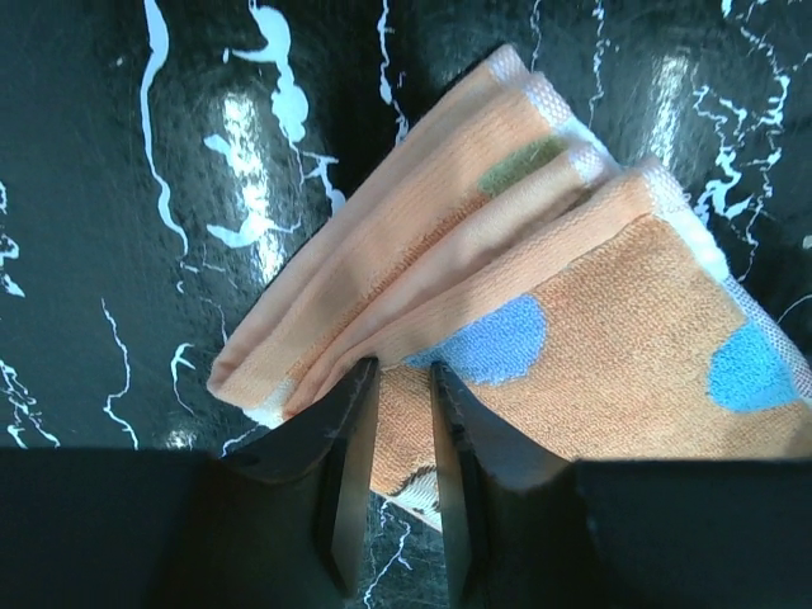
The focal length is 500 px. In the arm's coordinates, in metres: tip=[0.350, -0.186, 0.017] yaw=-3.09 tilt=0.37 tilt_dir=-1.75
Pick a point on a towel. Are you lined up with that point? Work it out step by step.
Towel: at (503, 254)
Going straight down, the gripper lands at: (401, 373)
Gap right in the image ≈ 0.025 m
Gap up in the image ≈ 0.040 m
Image right, in the arm's axes = (cos(yaw), sin(yaw)) = (cos(-3.09), sin(-3.09)) = (-0.999, -0.052)
Image up, in the arm's axes = (-sin(yaw), cos(yaw)) = (0.052, -0.999)
Move = gap right × image right + gap up × image up = 0.025 × (-0.999, -0.052) + 0.040 × (0.052, -0.999) = (-0.023, -0.041) m
Goal = tip + move = (0.350, -0.186) + (-0.023, -0.041) = (0.327, -0.227) m
Length of the move = √((-0.023)² + (-0.041)²) = 0.047 m
Lined up (within 0.02 m)? 0.047 ≥ 0.02, so no
